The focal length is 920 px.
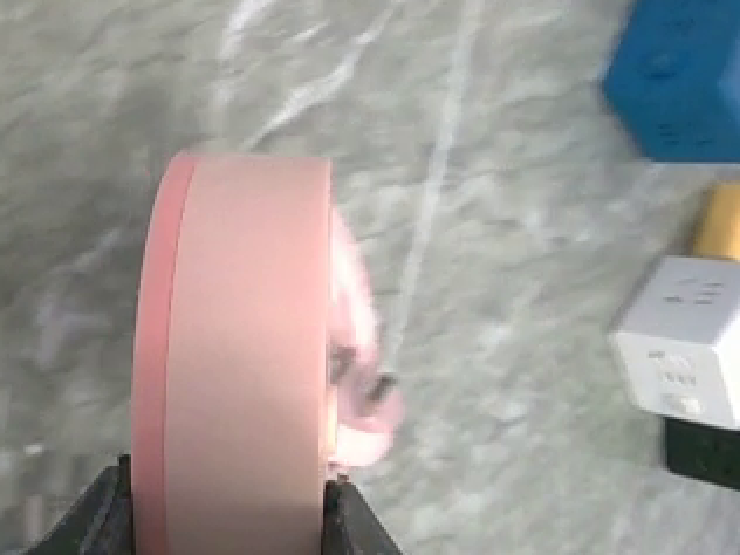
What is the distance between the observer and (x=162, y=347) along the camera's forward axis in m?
0.128

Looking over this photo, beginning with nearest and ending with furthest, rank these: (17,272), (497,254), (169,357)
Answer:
(169,357), (17,272), (497,254)

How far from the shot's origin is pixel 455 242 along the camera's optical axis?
1.252ft

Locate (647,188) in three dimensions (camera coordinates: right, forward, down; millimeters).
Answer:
(138, 484, -43)

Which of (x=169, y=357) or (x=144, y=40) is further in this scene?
(x=144, y=40)

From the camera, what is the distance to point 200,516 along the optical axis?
0.126 metres

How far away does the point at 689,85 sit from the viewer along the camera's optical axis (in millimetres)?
410

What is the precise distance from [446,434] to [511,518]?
7.4cm

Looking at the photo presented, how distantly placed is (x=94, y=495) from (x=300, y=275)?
44 mm

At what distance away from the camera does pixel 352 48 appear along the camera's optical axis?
0.330m

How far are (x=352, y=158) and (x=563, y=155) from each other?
131 millimetres

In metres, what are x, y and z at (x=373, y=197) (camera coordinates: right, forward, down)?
(0.001, 0.346, -0.029)

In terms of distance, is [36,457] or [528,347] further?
[528,347]

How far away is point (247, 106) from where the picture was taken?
0.983ft

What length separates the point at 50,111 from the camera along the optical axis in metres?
0.252

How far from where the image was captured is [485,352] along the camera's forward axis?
40.5 centimetres

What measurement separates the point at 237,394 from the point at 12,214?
0.146 meters

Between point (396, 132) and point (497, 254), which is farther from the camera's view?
point (497, 254)

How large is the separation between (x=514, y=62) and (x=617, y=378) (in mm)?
181

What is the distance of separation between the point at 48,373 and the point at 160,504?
146 millimetres

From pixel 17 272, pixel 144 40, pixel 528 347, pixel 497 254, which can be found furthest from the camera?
pixel 528 347

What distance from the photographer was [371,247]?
1.139 feet

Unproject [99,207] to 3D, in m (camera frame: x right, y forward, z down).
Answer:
(-0.079, 0.265, -0.020)
